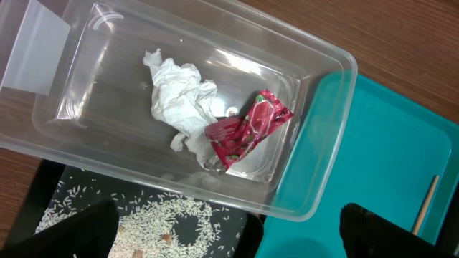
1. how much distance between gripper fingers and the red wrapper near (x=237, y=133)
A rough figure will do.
The gap is 0.20 m.
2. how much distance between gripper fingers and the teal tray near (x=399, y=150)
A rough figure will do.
The gap is 0.40 m.
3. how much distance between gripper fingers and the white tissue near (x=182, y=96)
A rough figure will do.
The gap is 0.19 m.
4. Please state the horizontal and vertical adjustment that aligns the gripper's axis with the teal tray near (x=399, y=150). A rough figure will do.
Move 0.28 m right and 0.13 m down.
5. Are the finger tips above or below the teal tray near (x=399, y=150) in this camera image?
In the camera image, the finger tips are below the teal tray near (x=399, y=150).
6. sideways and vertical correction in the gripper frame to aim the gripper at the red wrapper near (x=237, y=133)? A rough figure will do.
You'd move 0.01 m right and 0.06 m down.
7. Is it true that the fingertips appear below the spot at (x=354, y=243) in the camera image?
No.
